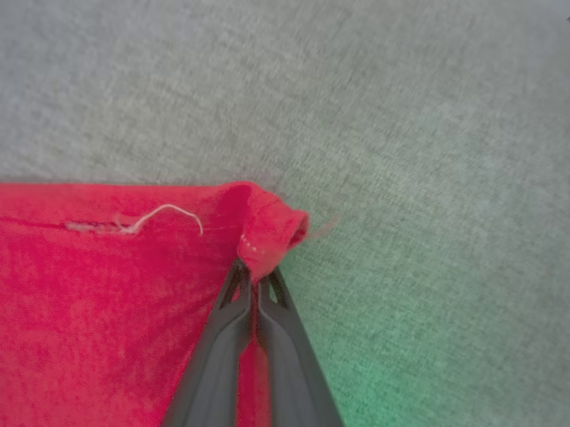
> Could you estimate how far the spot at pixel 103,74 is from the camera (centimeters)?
about 10.3cm
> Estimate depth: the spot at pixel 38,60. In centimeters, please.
about 9.8cm
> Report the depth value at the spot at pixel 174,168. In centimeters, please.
about 10.5cm
